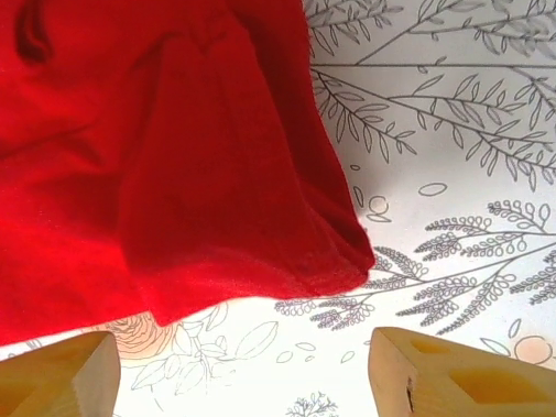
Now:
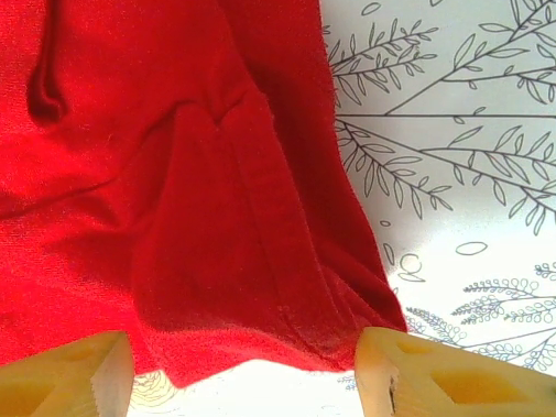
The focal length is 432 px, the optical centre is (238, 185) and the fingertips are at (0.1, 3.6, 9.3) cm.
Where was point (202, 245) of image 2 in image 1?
[189, 179]
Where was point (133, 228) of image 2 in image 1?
[119, 167]
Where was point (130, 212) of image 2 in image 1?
[115, 152]
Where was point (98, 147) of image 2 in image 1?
[83, 88]
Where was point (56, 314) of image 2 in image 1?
[42, 259]
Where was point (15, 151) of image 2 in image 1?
out of view
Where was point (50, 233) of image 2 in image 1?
[34, 177]
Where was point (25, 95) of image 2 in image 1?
[11, 36]
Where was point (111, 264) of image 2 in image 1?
[97, 206]
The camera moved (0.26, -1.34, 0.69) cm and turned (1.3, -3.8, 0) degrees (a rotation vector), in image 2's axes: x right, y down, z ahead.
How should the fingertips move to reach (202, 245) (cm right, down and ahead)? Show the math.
In image 1: (189, 179)
Lens distortion: small
With the camera's turn undone = (189, 179) rotated by (-1.3, 3.8, 0) degrees = (218, 189)
Parallax in y = 189 - 245 = -56 px
Pixels from centre = 189 - 185 = 4 px
Depth = (focal length × move down - pixels from centre × move ahead) / parallax = (432 × (-1.34) - 4 × 0.69) / (-56) = (-578.88 - 2.76) / (-56) = -581.64 / (-56) = 10.4 cm
Right of the camera = (x - centre x) × depth / focal length = (202 - 238) × 10.4 / 432 = -0.9 cm
Down from the camera = (y - centre y) × depth / focal length = (245 - 185) × 10.4 / 432 = 1.4 cm
From the fingertips = (right, down, depth) - fingertips = (-0.9, 1.4, 10.4) - (0.1, 3.6, 9.3) = (-1.0, -2.2, 1.1) cm
Between the fingers? no
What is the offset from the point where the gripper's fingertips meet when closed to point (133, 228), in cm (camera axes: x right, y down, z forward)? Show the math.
In image 1: (119, 167)
Lens distortion: small
With the camera's turn undone = (119, 167) rotated by (-1.3, 3.8, 0) degrees = (149, 177)
Parallax in y = 177 - 228 = -51 px
Pixels from centre = 177 - 185 = -8 px
Depth = (focal length × move down - pixels from centre × move ahead) / parallax = (432 × (-1.34) - (-8) × 0.69) / (-51) = (-578.88 - (-5.52)) / (-51) = -573.36 / (-51) = 11.2 cm
Right of the camera = (x - centre x) × depth / focal length = (133 - 238) × 11.2 / 432 = -2.7 cm
Down from the camera = (y - centre y) × depth / focal length = (228 - 185) × 11.2 / 432 = 1.1 cm
From the fingertips = (right, down, depth) - fingertips = (-2.7, 1.1, 11.2) - (0.1, 3.6, 9.3) = (-2.8, -2.5, 1.9) cm
Between the fingers? no
